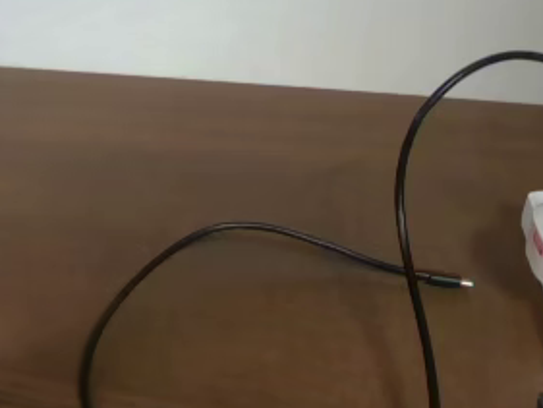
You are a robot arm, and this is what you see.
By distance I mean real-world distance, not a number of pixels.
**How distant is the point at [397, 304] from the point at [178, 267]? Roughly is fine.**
About 0.13 meters

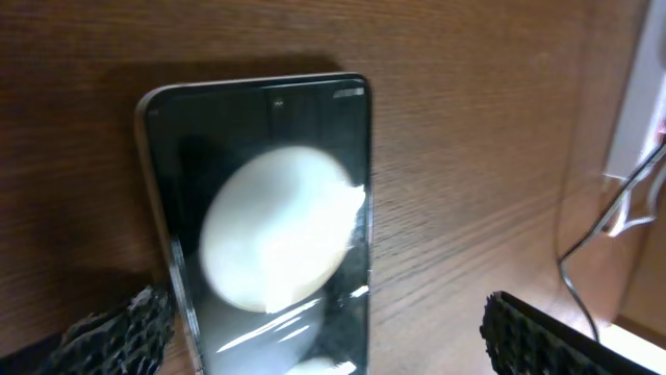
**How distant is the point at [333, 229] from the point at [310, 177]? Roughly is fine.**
About 0.02 meters

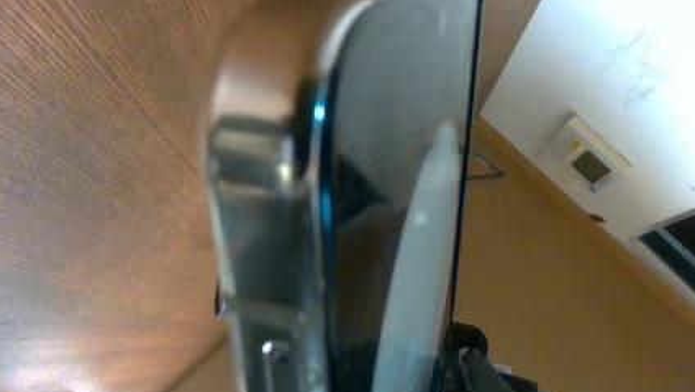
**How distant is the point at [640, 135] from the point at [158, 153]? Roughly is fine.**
About 0.67 meters

